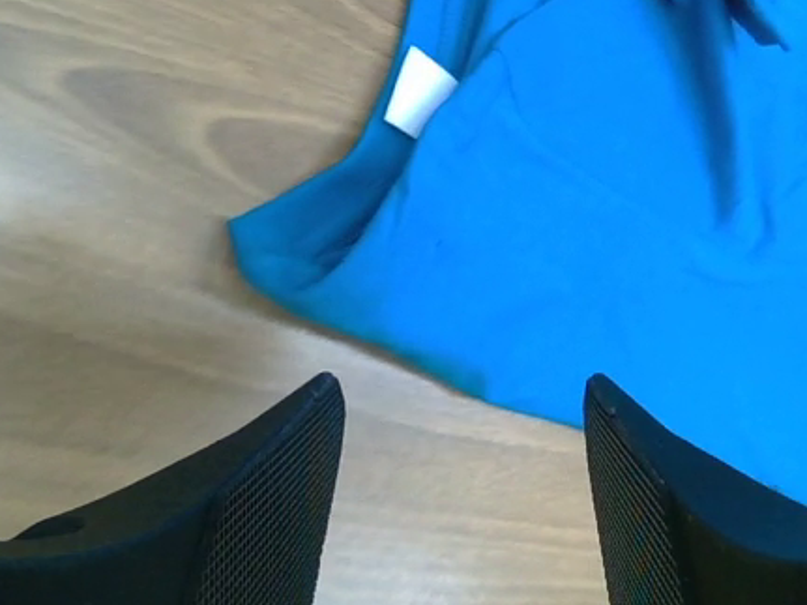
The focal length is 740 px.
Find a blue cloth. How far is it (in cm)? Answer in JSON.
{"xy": [729, 173], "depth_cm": 30.7}
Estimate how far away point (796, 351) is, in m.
0.34
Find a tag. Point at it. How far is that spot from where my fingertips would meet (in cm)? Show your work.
Where the fingertips would meet: pixel (458, 392), depth ~ 14.9 cm
Tag: pixel (424, 85), depth ~ 22.9 cm
Forward = object depth - fingertip depth = 22.9 - 14.9 = 8.0 cm
Right of the fingertips ~ -1.4 cm
Down from the fingertips ~ -8.6 cm
Straight-line distance = sqrt(forward**2 + right**2 + down**2) = sqrt(8.0**2 + (-1.4)**2 + (-8.6)**2) = 11.8 cm
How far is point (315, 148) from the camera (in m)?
0.22
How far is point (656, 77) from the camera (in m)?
0.28
